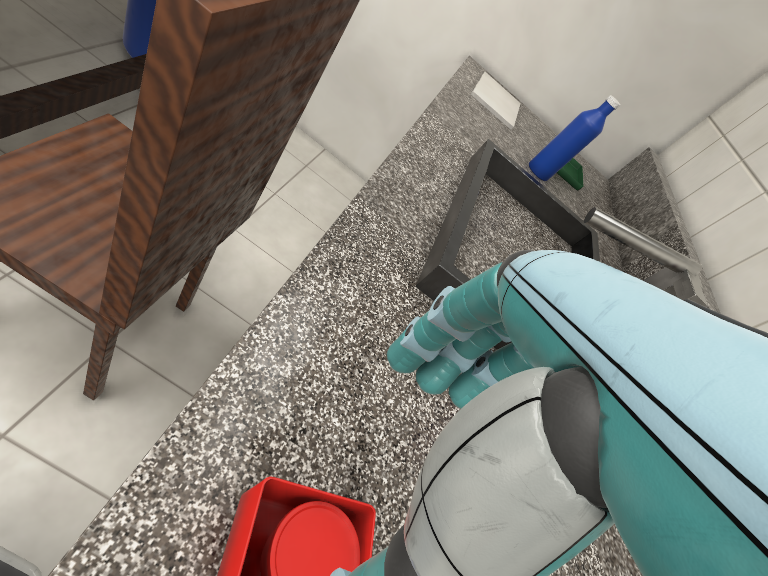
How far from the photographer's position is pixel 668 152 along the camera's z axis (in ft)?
6.44

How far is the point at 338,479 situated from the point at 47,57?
222.7cm

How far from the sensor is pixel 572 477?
78 mm

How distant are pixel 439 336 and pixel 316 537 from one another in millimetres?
378

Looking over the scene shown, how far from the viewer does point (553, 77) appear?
1.97 m

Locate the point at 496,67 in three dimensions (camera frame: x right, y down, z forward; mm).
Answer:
(528, -1035, 2021)

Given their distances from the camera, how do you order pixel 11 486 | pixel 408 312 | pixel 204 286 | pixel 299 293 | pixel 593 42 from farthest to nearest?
1. pixel 593 42
2. pixel 204 286
3. pixel 11 486
4. pixel 408 312
5. pixel 299 293

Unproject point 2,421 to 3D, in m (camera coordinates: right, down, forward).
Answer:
(-0.993, 0.347, 1.121)

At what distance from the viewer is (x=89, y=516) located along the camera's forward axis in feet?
3.65

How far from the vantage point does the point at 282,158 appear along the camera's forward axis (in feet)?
7.57

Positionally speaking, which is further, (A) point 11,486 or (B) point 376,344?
(A) point 11,486

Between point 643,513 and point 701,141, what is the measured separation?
88.72 inches

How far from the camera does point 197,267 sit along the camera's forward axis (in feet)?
4.48

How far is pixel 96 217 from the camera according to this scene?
0.99m

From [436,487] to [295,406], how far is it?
54.2cm

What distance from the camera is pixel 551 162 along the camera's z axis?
157.3 centimetres

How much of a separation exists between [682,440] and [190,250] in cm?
99.0

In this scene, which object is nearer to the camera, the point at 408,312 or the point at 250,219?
the point at 408,312

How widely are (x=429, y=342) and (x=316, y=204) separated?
213.6 cm

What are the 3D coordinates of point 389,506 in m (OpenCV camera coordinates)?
(0.008, 0.303, 0.598)

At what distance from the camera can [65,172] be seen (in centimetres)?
101.0

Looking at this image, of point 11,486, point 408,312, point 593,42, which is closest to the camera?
point 408,312

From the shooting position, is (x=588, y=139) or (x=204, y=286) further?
(x=204, y=286)
